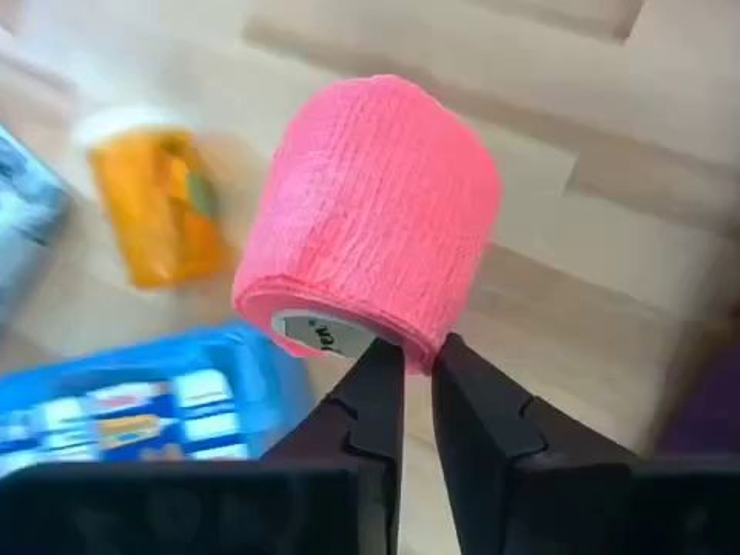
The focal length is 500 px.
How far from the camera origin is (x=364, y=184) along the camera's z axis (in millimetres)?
96

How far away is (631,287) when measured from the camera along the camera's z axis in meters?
0.186

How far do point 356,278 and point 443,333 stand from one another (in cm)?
2.2

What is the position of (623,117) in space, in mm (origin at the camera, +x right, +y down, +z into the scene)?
(95, -60, 185)

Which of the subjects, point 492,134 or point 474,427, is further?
point 492,134

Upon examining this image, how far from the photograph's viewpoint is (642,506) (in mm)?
43

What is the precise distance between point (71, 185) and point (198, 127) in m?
0.078

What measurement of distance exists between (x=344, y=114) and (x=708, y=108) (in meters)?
0.151

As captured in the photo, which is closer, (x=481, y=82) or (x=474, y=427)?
(x=474, y=427)

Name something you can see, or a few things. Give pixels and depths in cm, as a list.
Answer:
- pink bandage roll [369, 218]: 9.5 cm

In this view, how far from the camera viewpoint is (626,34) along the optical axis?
0.601 ft

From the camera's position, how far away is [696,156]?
0.585 feet

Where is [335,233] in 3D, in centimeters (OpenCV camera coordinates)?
(-0.6, -0.8, 9.4)

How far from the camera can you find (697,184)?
179mm

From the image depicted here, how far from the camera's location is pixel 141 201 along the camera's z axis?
0.206 m

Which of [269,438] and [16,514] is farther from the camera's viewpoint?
[269,438]

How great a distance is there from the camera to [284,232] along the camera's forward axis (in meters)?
0.097

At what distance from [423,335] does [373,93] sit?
0.161 ft
